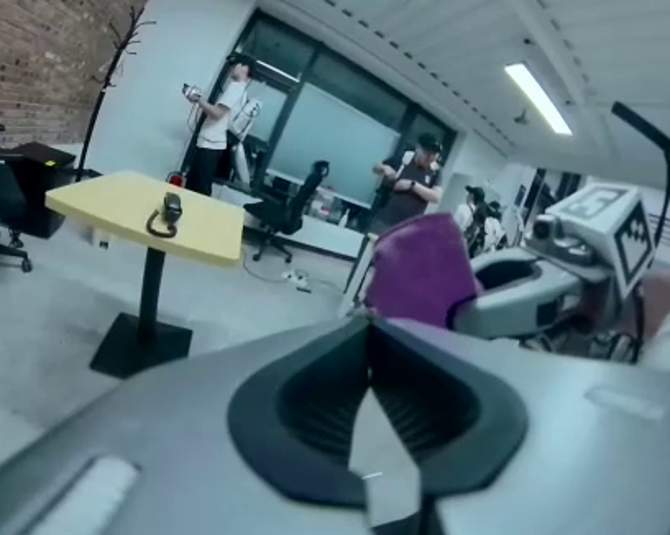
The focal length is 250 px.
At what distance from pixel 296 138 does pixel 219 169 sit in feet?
3.449

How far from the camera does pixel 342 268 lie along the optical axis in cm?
323.9

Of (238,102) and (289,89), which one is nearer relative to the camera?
(238,102)

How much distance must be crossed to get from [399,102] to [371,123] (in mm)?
597

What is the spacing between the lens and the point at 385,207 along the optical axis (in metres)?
1.957

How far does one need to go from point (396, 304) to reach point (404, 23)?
299.8cm

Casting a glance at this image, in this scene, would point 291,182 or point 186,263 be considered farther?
point 291,182

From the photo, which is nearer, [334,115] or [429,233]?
[429,233]

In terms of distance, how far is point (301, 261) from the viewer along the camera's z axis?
2.919 metres

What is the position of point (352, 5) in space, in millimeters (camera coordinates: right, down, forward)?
(100, -2731, 1689)

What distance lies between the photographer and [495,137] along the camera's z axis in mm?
3180

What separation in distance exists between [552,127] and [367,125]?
92.11 inches

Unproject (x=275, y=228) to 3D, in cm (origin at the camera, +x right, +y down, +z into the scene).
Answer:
(-63.7, -39.1, 259.4)

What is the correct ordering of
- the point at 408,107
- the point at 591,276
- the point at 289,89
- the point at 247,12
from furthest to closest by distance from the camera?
the point at 408,107 > the point at 289,89 > the point at 247,12 > the point at 591,276

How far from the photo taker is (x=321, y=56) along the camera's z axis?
2.418 metres

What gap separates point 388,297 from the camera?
6.13 inches

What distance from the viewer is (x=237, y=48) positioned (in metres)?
2.129

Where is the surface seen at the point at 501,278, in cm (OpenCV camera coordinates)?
(14.7, 1.6, 19.7)

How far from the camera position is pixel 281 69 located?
7.867ft

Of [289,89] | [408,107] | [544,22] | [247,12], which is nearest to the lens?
[544,22]

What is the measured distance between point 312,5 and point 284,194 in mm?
2348

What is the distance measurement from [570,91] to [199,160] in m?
3.444

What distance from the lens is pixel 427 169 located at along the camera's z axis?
5.795 ft
